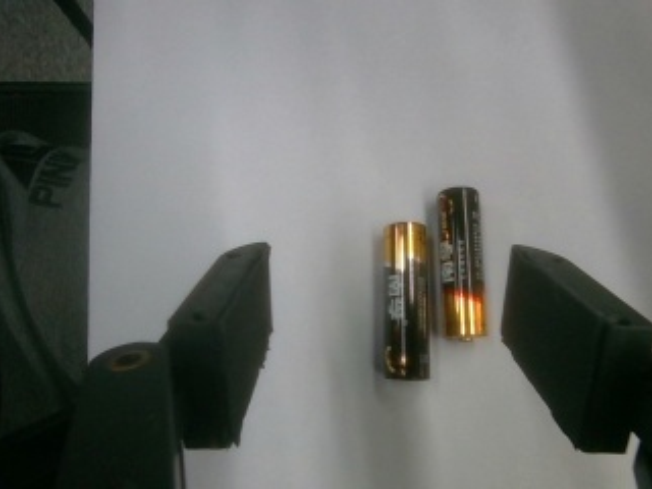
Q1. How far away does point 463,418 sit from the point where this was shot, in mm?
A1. around 138 mm

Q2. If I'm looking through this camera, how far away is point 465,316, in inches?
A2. around 5.3 in

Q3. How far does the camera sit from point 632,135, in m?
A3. around 0.165 m

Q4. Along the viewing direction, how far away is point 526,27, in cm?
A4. around 17.5 cm

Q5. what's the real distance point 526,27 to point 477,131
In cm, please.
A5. around 5.4 cm

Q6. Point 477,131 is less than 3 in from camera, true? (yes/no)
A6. no

